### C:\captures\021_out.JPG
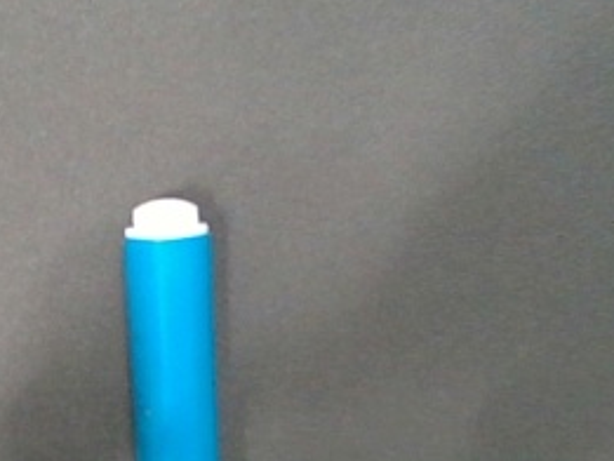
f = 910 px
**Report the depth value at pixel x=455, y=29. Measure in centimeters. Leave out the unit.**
17.8

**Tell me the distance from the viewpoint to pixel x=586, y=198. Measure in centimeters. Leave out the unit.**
18.4

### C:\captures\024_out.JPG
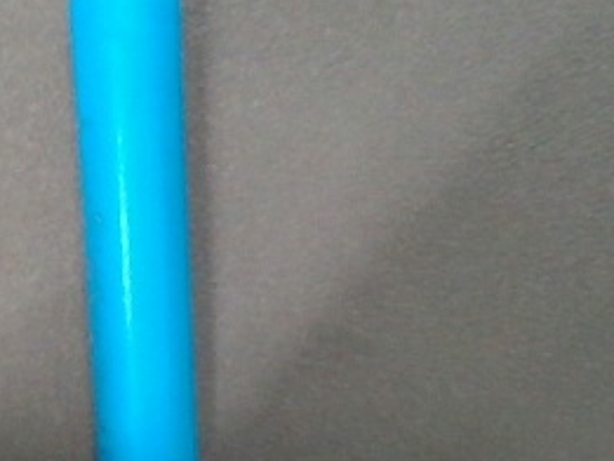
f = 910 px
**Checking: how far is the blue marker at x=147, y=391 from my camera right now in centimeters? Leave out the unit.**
13.0

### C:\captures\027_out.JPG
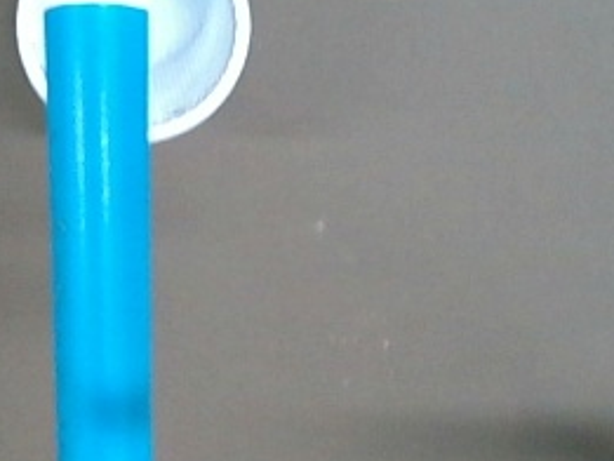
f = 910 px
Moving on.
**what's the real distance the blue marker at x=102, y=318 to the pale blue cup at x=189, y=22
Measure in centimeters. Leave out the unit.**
32.4

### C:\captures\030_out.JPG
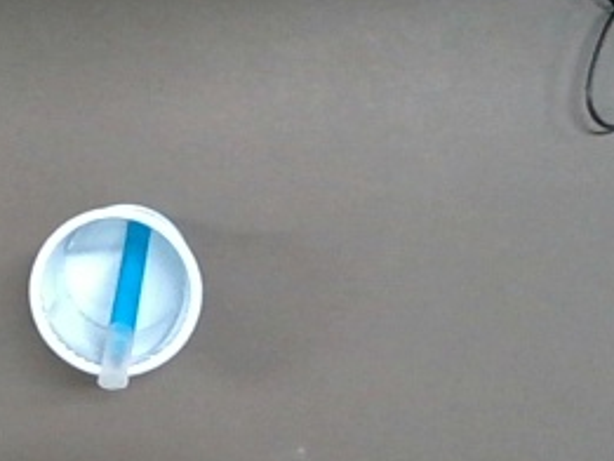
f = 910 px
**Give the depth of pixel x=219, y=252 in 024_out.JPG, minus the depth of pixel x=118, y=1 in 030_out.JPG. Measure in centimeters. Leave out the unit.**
-42.0

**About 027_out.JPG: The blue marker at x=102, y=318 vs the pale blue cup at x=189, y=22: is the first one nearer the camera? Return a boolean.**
True

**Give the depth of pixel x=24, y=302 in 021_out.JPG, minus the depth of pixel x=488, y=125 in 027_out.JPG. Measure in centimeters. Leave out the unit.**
-33.6

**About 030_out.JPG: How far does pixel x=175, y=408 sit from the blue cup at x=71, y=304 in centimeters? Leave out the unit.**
9.7

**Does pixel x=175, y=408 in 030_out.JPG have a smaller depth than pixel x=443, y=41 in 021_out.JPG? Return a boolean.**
False

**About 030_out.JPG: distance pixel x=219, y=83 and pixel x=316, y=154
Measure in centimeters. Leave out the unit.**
7.4

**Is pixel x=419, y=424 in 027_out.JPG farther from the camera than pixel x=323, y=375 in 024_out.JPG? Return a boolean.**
True

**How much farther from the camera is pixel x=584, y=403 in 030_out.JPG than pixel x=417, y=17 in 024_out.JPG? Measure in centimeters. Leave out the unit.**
46.5

